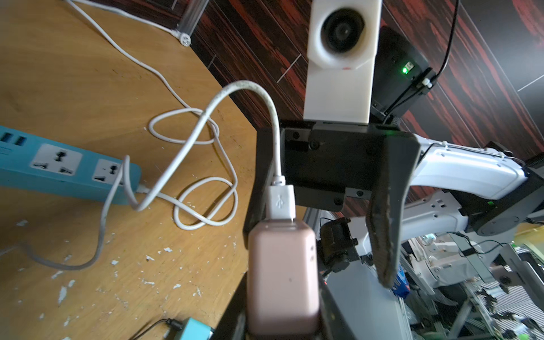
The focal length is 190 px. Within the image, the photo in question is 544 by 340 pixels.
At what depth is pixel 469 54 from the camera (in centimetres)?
49.8

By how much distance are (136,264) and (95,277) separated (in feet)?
0.128

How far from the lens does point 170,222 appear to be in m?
0.304

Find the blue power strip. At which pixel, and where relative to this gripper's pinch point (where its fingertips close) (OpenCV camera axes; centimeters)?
(59, 164), offset (-25.1, -5.9, 12.2)

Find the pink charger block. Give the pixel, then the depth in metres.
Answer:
(282, 280), 0.068 metres

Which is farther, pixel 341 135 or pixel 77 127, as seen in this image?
pixel 77 127

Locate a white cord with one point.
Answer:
[244, 84]

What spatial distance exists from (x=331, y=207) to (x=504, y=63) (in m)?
0.688

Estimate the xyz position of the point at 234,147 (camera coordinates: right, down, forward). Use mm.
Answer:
(-123, -64, 533)

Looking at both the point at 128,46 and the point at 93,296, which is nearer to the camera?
the point at 93,296

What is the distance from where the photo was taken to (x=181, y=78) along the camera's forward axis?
0.526 metres

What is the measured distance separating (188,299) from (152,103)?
363 millimetres

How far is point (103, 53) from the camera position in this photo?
38.3cm

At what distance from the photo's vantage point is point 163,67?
495 mm

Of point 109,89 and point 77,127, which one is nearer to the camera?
point 77,127

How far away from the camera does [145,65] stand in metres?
0.441

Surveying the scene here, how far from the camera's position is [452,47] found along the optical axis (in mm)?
504

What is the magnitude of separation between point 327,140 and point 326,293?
8.9 cm

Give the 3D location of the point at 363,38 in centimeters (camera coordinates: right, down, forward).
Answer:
(4.1, -6.0, 9.2)

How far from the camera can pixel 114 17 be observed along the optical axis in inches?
18.22
